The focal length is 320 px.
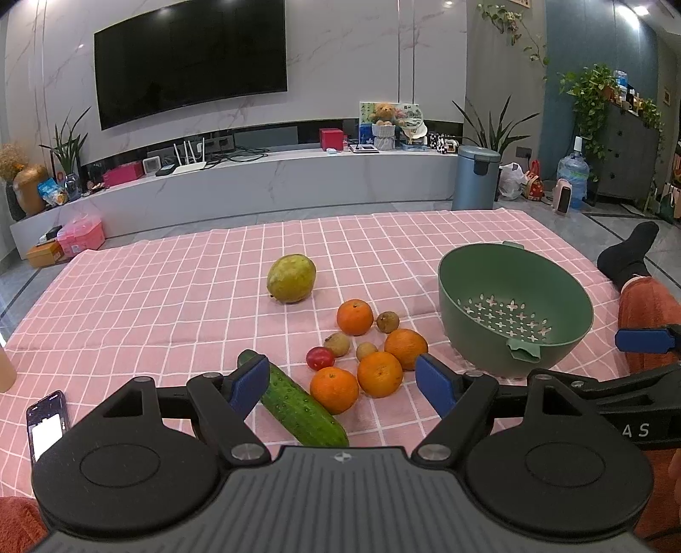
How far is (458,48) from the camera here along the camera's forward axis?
155.2 cm

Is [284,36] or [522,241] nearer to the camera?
[522,241]

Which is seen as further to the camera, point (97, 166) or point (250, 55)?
point (97, 166)

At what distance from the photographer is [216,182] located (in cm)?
160.1

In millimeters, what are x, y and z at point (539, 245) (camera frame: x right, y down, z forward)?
(410, -86, 568)

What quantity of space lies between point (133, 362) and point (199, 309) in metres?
0.125

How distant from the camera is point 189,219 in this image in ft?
5.524

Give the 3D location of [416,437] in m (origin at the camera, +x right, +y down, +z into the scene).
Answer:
(0.068, 0.138, 0.262)

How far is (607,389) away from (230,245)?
1.941ft

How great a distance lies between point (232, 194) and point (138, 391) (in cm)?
176.0

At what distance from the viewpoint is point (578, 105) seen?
174.2cm

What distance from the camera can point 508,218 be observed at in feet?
2.235

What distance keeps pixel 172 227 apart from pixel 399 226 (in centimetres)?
155.1

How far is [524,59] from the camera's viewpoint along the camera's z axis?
1597 millimetres

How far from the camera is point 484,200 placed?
61.80 inches

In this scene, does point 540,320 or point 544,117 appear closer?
point 540,320

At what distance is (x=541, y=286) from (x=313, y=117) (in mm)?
1759

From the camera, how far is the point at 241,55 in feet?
4.444

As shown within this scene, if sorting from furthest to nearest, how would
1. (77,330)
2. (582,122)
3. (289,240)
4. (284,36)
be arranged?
(582,122) > (284,36) > (289,240) > (77,330)

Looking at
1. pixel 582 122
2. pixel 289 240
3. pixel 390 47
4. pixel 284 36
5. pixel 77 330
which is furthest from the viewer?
pixel 582 122

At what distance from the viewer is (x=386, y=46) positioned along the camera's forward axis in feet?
4.982

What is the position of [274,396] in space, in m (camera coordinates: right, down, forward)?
(-0.060, 0.097, 0.266)

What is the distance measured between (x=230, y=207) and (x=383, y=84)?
119.6 centimetres
